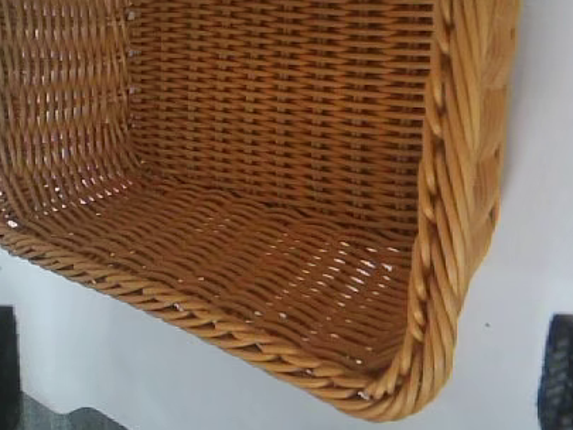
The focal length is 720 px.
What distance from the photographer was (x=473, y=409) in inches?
12.33

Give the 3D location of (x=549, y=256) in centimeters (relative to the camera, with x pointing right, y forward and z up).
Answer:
(10.1, 28.3, -1.6)

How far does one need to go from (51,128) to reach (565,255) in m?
0.27

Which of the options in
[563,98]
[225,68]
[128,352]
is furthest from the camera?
[128,352]

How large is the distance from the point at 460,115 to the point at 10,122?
0.27 m

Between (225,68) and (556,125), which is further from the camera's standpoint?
(225,68)

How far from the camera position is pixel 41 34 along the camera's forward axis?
38.3 centimetres

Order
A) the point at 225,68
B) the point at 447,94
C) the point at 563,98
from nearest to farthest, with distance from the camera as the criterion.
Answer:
the point at 447,94, the point at 563,98, the point at 225,68

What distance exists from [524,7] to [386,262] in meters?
0.12

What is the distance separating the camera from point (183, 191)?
0.39 metres

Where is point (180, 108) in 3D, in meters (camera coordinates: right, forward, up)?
(-0.058, 0.390, 0.058)

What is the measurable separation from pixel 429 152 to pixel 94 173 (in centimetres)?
25.8

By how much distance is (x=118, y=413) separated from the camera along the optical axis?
0.47m

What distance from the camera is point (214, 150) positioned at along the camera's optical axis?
1.241 ft

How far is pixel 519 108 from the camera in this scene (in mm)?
281

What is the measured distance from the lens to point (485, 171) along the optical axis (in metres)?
0.25

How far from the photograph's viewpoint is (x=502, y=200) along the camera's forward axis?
0.29 metres

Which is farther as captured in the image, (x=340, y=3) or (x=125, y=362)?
(x=125, y=362)

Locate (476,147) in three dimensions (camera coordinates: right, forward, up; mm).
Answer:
(53, 202, 19)

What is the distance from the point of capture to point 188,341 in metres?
0.42

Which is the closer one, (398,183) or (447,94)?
(447,94)

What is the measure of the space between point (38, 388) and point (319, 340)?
0.34m

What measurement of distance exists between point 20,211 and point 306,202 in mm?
157
